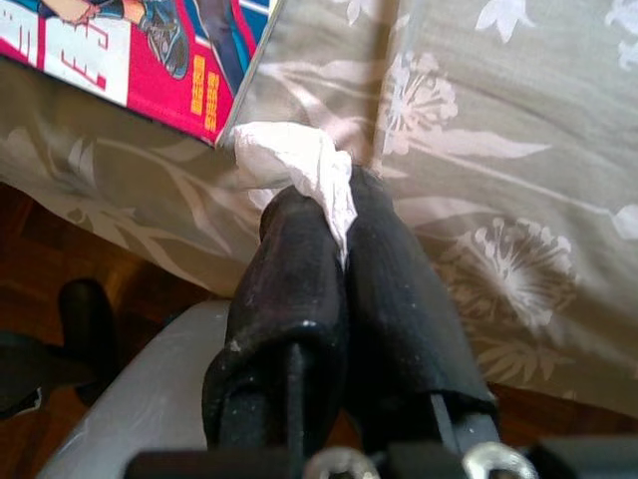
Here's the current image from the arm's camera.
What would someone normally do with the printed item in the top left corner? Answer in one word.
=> Reading
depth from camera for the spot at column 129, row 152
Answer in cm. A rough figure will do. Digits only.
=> 24
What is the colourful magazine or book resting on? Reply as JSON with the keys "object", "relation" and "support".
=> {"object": "colourful magazine or book", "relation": "on", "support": "floral-patterned cloth"}
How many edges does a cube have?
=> Twelve edges
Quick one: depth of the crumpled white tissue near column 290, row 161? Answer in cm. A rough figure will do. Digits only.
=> 8
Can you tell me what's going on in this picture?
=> Two black gripper fingers hold a crumpled white piece of tissue over a beige cloth with a pale floral pattern, with a colourful printed cover nearby.
